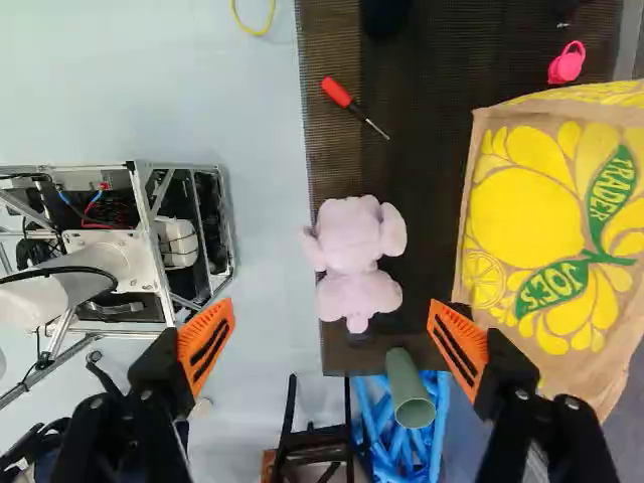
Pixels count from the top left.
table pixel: (334, 162)
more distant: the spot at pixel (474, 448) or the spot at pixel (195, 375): The spot at pixel (474, 448)
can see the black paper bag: No
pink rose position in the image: Not in view
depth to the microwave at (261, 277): Not visible
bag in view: Yes
